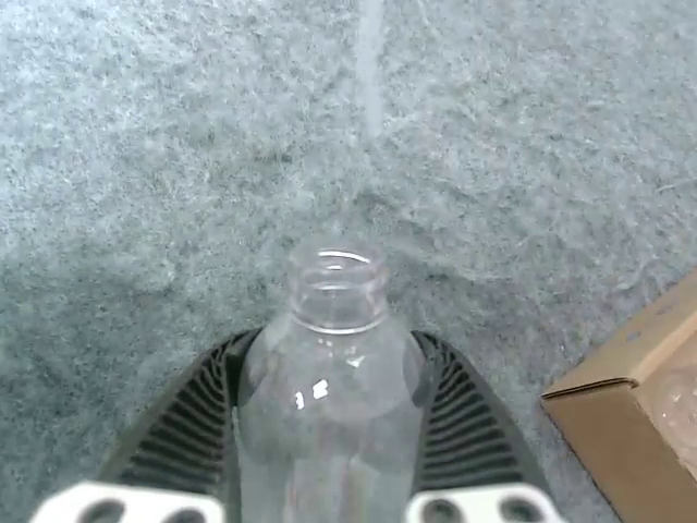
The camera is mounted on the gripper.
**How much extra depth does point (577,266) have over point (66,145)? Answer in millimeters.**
approximately 41 mm

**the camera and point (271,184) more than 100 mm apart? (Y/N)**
Y

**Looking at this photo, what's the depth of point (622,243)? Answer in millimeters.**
approximately 249 mm

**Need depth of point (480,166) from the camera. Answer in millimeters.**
approximately 245 mm

